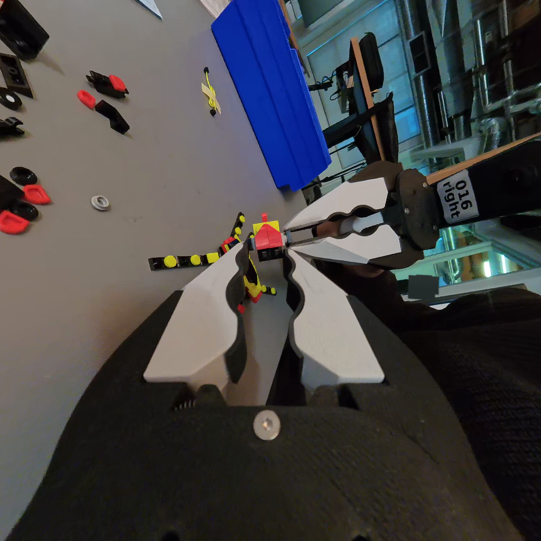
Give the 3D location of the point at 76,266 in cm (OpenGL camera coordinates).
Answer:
(-9.3, 0.2, -10.9)

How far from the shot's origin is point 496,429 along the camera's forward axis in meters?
0.148

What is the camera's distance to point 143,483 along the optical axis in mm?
42

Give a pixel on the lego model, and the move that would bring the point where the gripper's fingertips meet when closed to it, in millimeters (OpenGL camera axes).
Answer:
(268, 235), offset (-1, 7, 15)

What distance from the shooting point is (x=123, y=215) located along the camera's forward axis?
0.453ft

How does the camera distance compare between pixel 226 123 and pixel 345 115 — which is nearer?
pixel 226 123

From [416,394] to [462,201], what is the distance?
0.657 feet

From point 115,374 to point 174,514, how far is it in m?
0.039

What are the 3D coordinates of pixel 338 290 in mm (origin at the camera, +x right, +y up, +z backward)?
(29, -8, -97)

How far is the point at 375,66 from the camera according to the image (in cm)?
128.5

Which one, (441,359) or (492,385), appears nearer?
(492,385)

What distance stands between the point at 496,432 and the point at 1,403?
0.839ft

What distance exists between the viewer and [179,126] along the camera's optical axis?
214mm

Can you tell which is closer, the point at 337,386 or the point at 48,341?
the point at 337,386

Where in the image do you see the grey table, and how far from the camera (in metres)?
(164,164), 0.182 metres

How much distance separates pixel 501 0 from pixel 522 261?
325.0 cm

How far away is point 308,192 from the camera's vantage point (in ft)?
12.487

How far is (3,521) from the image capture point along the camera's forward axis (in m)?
0.072

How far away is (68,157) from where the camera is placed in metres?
0.120
